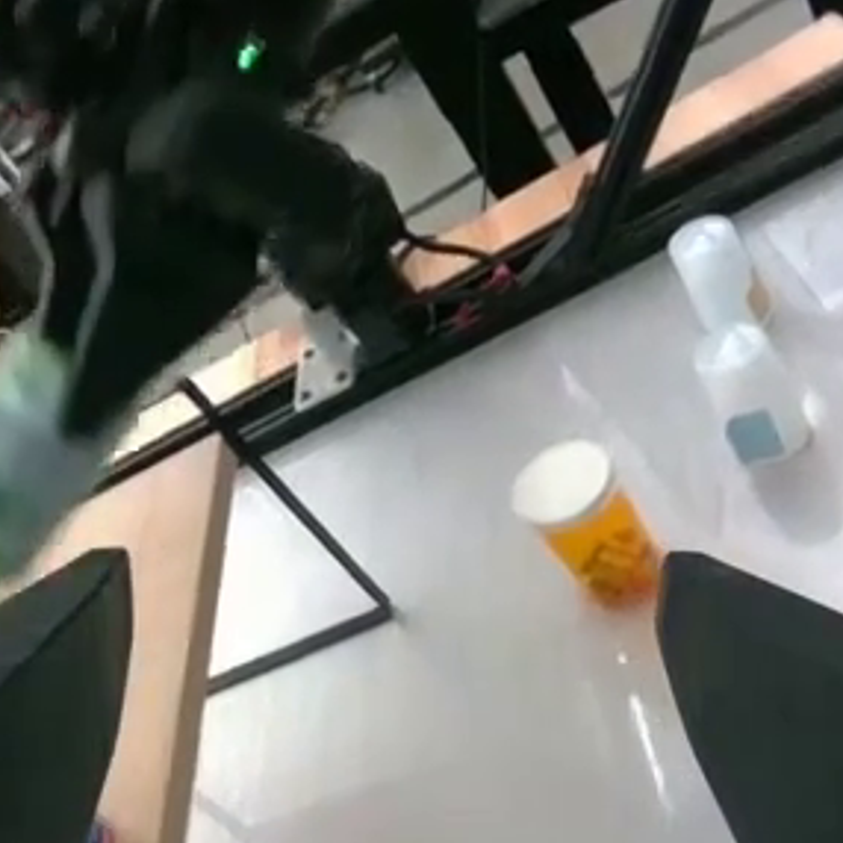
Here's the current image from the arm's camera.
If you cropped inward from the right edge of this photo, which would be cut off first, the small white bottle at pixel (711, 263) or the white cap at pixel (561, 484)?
The small white bottle.
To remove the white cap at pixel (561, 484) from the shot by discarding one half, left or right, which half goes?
Right.
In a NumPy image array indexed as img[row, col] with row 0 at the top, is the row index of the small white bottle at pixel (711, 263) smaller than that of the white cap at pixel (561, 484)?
Yes.
